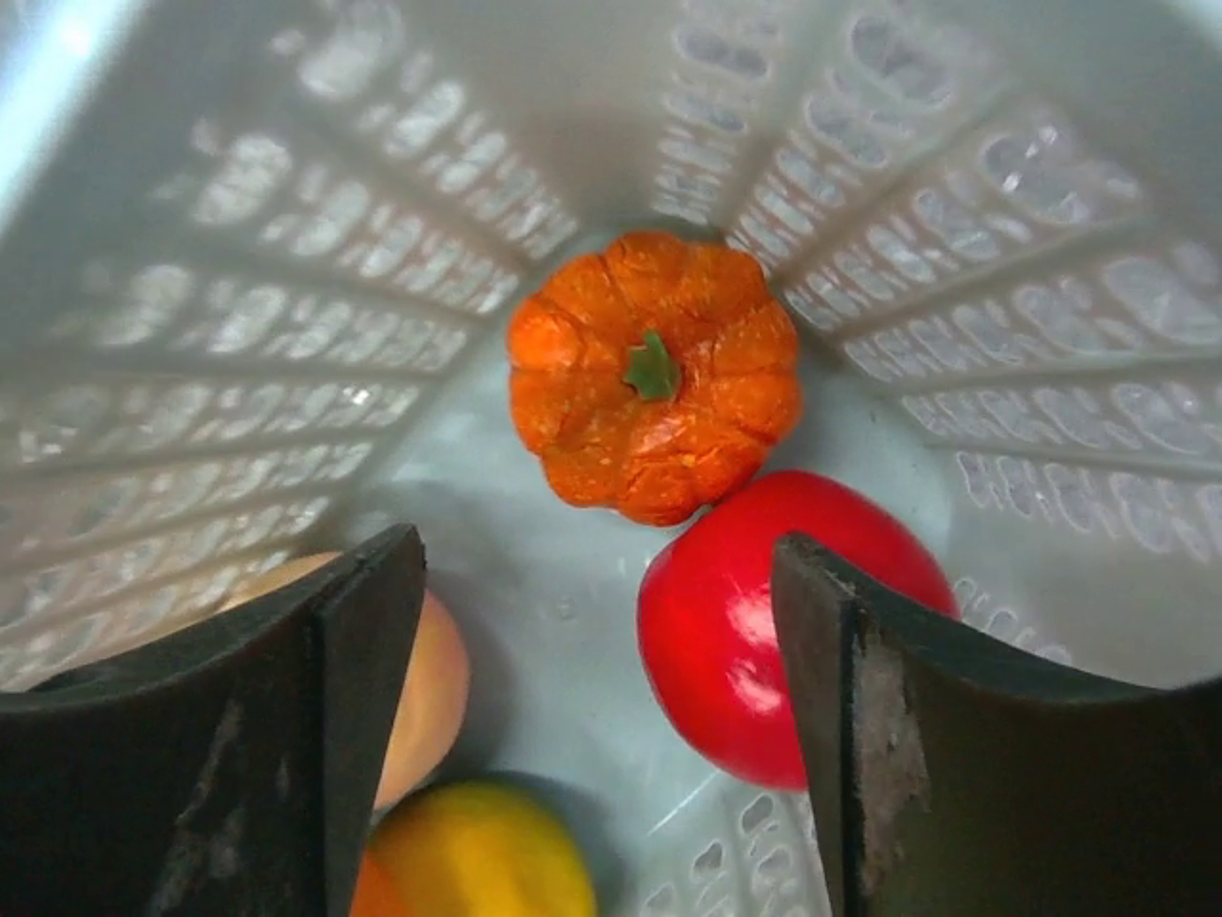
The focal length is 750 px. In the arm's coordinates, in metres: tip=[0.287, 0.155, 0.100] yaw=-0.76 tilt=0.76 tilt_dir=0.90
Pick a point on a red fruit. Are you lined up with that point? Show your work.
Red fruit: at (707, 631)
Where the gripper would land if it went straight down: (628, 498)
Error right in the image ~ 0.020 m
Error up in the image ~ -0.030 m
Image right, in the arm's axes = (cos(yaw), sin(yaw)) = (cos(-0.76), sin(-0.76)) = (0.725, -0.689)
Image up, in the arm's axes = (-sin(yaw), cos(yaw)) = (0.689, 0.725)
Move = error right * image right + error up * image up = 0.020 * (0.725, -0.689) + (-0.030) * (0.689, 0.725) = (-0.006, -0.036) m
New position = tip + move = (0.287, 0.155) + (-0.006, -0.036) = (0.281, 0.119) m
Distance to move = sqrt((-0.006)**2 + (-0.036)**2) = 0.036 m
Lined up (within 0.02 m)? 0.036 >= 0.02, so no
